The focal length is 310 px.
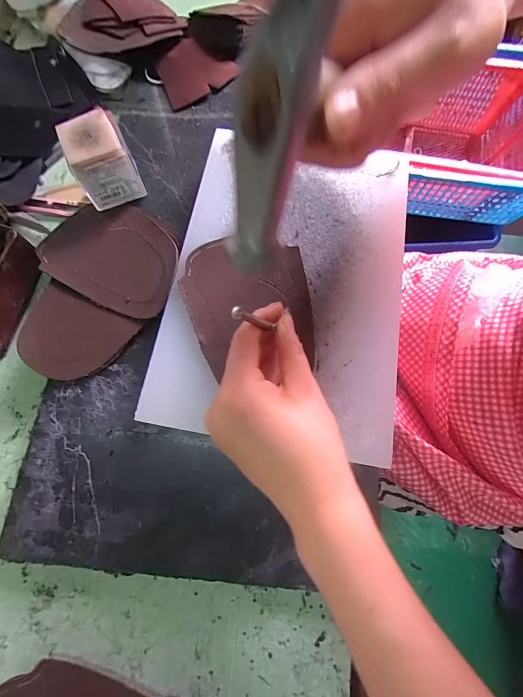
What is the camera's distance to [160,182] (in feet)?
1.093

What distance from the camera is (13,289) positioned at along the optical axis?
0.303m

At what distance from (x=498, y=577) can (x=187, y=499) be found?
3.574ft

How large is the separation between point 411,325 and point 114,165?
340 mm

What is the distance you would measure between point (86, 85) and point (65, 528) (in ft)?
1.619

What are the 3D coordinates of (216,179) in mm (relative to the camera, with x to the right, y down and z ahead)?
(-43, -163, 297)

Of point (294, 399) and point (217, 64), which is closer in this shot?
point (294, 399)

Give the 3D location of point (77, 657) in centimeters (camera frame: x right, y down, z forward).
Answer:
(-14.3, 23.9, 23.8)

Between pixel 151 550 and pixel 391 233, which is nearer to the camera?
pixel 151 550

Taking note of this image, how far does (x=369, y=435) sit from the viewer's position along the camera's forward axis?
23.2 centimetres

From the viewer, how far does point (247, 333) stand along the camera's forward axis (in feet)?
0.635

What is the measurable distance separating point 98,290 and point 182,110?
240mm

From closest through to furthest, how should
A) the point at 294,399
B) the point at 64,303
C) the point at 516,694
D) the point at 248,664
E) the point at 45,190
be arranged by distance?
the point at 294,399, the point at 248,664, the point at 64,303, the point at 45,190, the point at 516,694

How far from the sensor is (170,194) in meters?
0.328

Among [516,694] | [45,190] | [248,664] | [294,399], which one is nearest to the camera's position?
[294,399]

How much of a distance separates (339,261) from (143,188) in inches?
8.61

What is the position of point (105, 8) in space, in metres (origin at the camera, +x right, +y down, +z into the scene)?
(-0.191, -0.416, 0.375)

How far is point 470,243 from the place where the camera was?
650 millimetres

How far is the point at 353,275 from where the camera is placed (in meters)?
0.271

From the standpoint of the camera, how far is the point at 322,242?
279 mm

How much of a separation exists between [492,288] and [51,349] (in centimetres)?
43.4

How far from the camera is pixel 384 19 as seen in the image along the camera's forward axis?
4.46 inches

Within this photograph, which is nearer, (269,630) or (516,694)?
(269,630)
